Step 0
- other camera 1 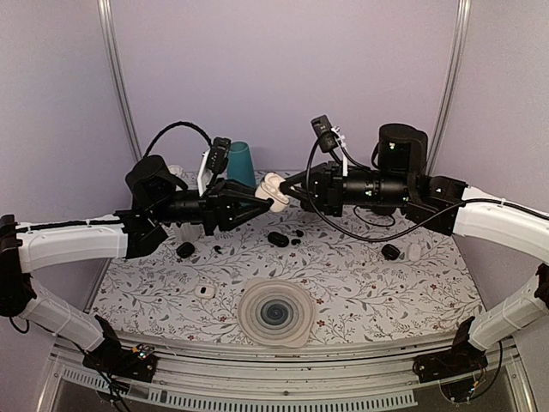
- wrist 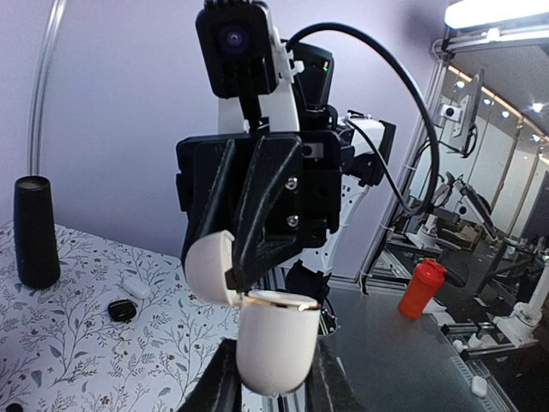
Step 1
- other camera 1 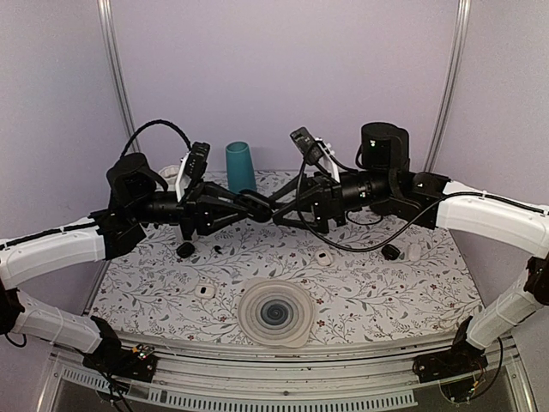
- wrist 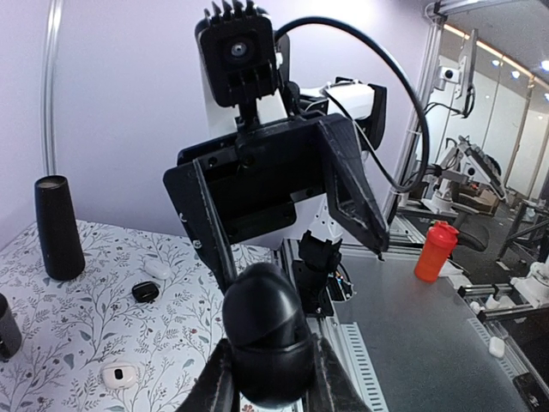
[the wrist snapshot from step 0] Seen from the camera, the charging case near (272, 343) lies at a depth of 2.6 inches.
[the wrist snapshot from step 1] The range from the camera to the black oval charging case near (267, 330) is 2.8 inches.
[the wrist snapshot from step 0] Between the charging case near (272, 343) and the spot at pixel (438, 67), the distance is 32.6 inches.
